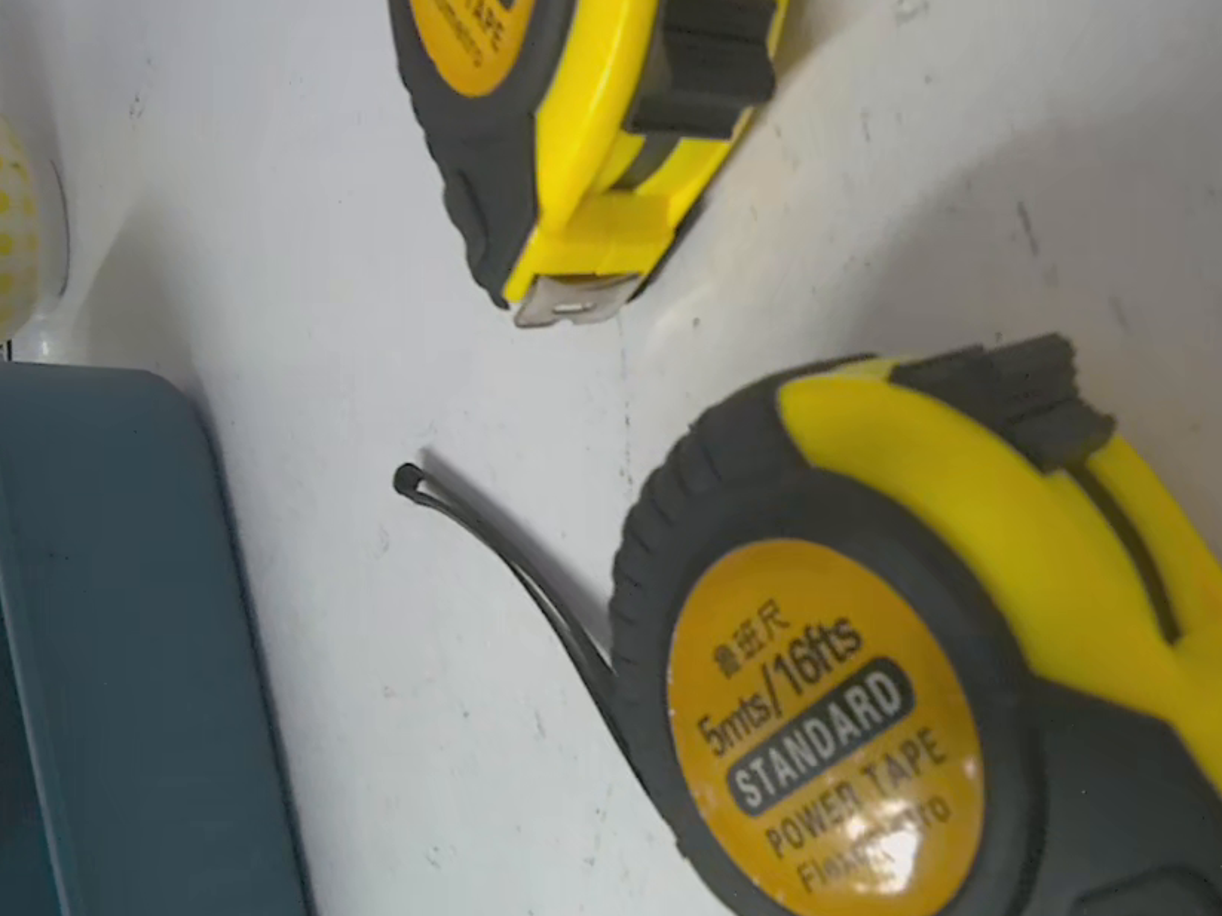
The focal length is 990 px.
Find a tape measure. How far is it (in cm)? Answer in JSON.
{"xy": [948, 694], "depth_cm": 9.1}
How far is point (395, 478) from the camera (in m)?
0.217
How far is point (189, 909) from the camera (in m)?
0.265
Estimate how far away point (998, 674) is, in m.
0.087
